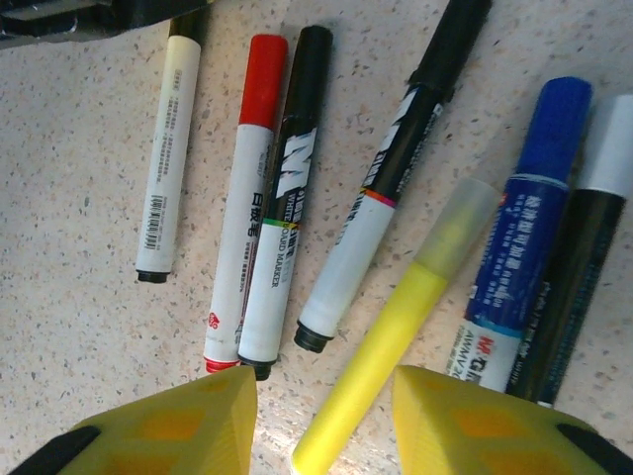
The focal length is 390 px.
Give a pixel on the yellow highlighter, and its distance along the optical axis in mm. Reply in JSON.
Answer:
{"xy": [381, 336], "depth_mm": 143}

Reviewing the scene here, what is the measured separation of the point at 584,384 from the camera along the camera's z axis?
13.1 cm

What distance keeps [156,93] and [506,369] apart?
0.199 metres

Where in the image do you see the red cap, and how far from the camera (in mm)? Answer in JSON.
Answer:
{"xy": [265, 79], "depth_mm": 164}

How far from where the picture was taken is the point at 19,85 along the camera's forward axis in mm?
232

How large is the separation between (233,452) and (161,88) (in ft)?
0.538

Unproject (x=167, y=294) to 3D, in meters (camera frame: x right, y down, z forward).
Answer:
(-0.074, 0.026, 0.190)

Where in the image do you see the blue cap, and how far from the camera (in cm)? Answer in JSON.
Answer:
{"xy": [556, 124], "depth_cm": 12.3}

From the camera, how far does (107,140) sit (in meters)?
0.207

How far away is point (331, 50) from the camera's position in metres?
0.165

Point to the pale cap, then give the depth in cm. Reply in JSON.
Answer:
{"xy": [613, 148], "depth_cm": 11.9}

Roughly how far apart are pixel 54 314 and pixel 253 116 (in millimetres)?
162

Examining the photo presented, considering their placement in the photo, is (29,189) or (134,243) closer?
(134,243)

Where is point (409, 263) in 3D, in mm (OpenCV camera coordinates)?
(34, 8, 144)

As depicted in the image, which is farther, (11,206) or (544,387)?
(11,206)

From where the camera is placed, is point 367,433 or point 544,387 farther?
point 367,433

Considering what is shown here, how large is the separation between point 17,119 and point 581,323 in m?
0.305

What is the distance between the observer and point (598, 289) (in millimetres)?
131

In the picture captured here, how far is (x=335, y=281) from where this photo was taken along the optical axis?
0.483 feet

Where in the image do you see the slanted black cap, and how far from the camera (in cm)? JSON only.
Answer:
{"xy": [450, 45], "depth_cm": 13.7}

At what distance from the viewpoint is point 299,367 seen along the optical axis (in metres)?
0.166

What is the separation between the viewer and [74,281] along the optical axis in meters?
0.212
